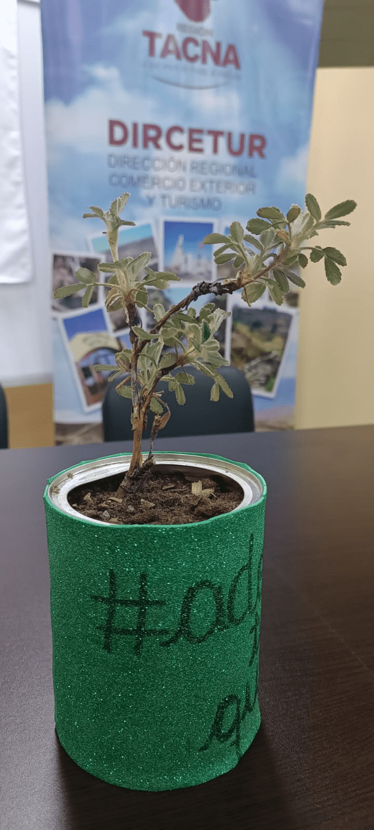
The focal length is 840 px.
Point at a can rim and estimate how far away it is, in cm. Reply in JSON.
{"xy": [159, 459], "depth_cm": 42.6}
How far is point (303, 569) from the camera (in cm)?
57.5
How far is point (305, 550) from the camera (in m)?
0.605
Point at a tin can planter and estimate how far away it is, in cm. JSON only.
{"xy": [156, 633], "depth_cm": 34.6}
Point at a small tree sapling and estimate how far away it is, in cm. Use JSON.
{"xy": [181, 320], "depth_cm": 36.8}
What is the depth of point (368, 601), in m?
0.532
